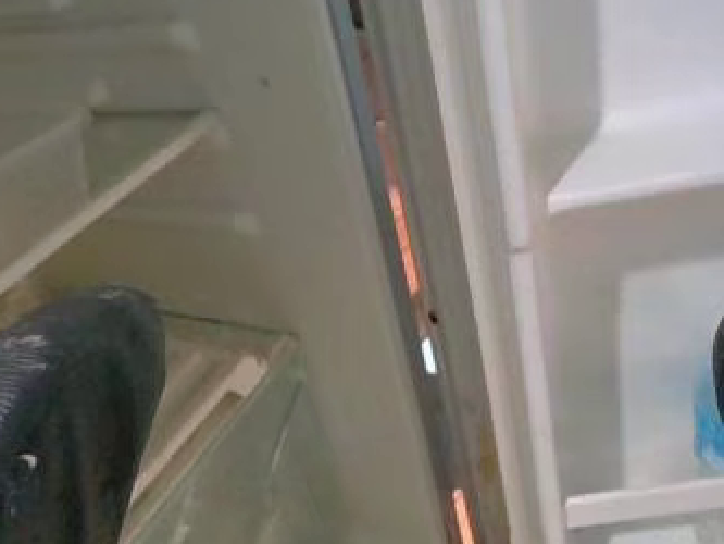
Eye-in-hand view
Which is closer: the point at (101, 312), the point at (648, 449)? the point at (101, 312)
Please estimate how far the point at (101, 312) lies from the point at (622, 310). about 20.1in
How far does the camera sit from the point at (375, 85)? about 19.1in
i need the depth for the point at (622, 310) about 22.0in
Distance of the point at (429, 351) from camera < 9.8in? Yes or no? no
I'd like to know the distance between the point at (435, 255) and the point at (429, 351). about 3.6in
